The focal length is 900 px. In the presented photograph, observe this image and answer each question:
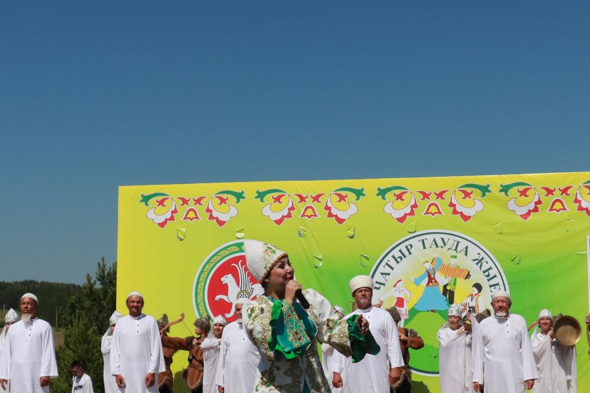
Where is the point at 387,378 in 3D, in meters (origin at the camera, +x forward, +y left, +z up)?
(8.46, -0.88, -1.73)

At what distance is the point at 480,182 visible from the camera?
1062 centimetres

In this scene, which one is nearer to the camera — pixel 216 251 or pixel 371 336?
pixel 371 336

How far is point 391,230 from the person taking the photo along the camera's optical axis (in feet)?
35.7

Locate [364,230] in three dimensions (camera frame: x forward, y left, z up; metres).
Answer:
(10.97, -0.85, -0.42)

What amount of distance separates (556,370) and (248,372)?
124 inches

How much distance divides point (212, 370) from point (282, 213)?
221 cm

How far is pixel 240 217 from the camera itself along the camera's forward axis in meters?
11.5

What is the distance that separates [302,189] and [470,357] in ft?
9.94

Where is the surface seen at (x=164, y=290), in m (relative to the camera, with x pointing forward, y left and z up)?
(11.60, 1.65, -1.21)

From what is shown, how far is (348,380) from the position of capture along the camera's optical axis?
27.2 feet

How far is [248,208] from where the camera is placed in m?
11.4

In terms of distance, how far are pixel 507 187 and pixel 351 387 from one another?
3536 mm

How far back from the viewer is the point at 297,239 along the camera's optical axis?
11206mm

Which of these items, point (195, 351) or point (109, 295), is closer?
point (195, 351)

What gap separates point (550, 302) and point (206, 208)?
441 cm

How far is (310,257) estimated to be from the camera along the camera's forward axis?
1111cm

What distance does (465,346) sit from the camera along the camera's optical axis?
31.6ft

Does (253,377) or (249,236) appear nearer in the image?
(253,377)

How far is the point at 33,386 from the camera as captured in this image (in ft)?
28.3

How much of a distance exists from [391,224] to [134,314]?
3.56 metres

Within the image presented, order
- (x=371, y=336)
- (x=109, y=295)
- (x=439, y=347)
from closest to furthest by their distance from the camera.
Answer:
(x=371, y=336) < (x=439, y=347) < (x=109, y=295)

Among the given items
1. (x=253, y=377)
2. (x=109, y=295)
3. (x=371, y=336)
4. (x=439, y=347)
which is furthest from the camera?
(x=109, y=295)
